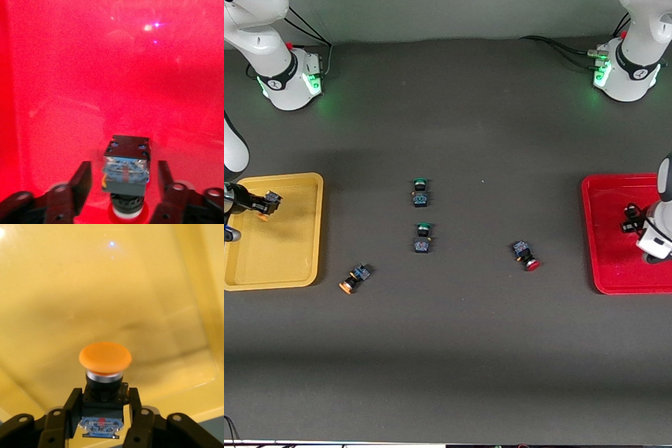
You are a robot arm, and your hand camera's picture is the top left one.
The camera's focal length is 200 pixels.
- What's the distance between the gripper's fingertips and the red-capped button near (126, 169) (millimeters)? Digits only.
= 32
